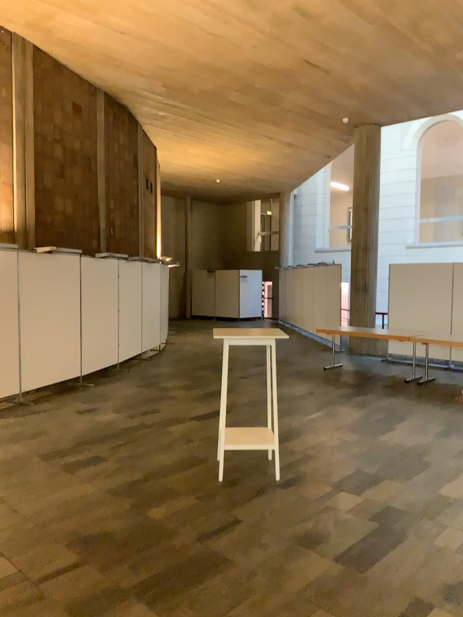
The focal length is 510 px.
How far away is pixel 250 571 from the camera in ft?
9.34

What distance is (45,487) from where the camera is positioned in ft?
12.9

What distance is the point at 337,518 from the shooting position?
349cm

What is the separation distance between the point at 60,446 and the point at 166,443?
986 mm

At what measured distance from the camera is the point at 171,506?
144 inches

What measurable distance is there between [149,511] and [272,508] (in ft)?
2.83

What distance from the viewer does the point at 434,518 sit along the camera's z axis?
3.50 meters

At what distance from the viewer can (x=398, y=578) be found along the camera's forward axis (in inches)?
110

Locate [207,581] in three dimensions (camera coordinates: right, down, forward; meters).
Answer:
(-0.12, 1.49, 2.75)

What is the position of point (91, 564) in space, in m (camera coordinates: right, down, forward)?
(-0.78, 1.48, 2.90)

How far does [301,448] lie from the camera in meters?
4.82

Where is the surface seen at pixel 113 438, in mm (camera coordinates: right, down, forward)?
(-1139, 1332, 4992)

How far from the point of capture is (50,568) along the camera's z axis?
2836 mm

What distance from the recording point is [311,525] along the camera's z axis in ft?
11.1
